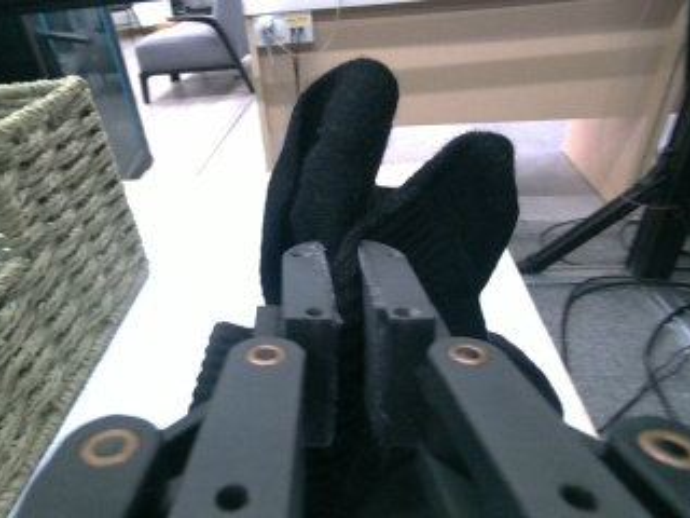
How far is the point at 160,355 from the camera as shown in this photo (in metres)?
0.23

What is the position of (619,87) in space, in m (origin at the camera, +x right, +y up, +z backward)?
(0.803, 0.504, -1.446)

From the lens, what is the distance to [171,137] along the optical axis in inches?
101.32

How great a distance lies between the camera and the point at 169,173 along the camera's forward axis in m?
2.11

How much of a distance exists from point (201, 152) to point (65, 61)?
0.92 metres

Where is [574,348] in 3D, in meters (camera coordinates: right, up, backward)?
(0.532, -0.209, -1.143)

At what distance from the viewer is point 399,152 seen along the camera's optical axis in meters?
2.11

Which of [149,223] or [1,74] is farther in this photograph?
[1,74]

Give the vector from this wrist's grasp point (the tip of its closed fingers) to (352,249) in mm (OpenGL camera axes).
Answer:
(3, 9, -1)

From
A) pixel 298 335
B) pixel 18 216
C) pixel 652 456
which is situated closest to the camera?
pixel 652 456

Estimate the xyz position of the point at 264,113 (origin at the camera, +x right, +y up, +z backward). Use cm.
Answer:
(-26.2, 46.7, -148.6)

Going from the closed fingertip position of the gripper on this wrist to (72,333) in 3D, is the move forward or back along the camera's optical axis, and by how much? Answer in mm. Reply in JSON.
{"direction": "forward", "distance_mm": 92}

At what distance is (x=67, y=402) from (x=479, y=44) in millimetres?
1446

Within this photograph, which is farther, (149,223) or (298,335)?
(149,223)

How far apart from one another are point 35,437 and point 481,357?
0.618 ft

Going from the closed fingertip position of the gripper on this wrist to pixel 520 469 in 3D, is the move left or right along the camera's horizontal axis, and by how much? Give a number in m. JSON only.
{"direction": "right", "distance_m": 0.020}

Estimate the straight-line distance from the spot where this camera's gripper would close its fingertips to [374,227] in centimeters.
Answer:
1.9

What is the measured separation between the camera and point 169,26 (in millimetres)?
3203

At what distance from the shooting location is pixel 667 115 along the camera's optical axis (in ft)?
4.79

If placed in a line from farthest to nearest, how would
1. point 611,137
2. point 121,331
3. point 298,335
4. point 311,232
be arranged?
point 611,137 > point 121,331 > point 311,232 > point 298,335

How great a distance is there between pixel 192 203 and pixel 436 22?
3.991ft

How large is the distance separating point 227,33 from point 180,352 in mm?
3364

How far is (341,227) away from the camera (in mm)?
123

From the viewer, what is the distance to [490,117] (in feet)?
4.89

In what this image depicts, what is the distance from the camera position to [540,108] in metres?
1.48

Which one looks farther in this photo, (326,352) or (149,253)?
(149,253)

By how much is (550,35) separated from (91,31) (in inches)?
59.52
